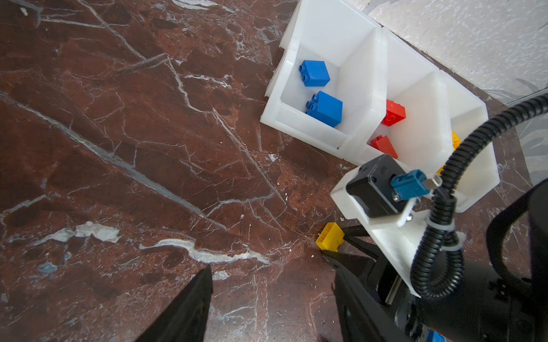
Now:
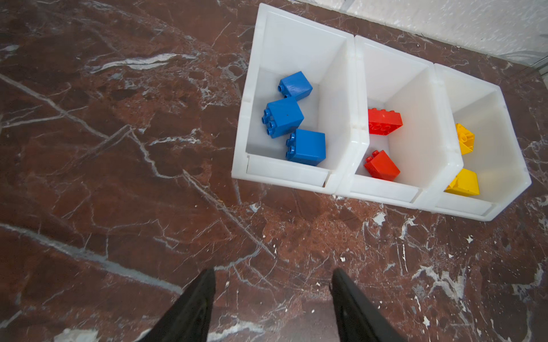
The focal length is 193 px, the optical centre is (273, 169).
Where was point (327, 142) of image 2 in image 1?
[344, 113]
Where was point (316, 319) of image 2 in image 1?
[314, 263]
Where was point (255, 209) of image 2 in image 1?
[273, 159]
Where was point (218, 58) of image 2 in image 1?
[254, 19]
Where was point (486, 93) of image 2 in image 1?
[474, 107]
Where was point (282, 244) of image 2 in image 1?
[293, 194]
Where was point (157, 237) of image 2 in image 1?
[183, 160]
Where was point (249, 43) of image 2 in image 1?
[283, 15]
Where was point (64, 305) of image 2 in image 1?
[89, 199]
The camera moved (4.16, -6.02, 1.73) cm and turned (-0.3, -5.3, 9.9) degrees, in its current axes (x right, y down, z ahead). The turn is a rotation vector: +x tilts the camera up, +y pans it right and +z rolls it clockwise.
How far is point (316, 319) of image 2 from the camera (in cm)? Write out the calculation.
Same point in image 1: (314, 263)
Lens distortion: small, but non-square pixels can throw off triangulation
Depth by eye: about 21.1 cm
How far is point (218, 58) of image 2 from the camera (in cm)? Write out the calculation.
Same point in image 1: (254, 19)
Lens distortion: small, but non-square pixels can throw off triangulation
Depth by eye: about 27.9 cm
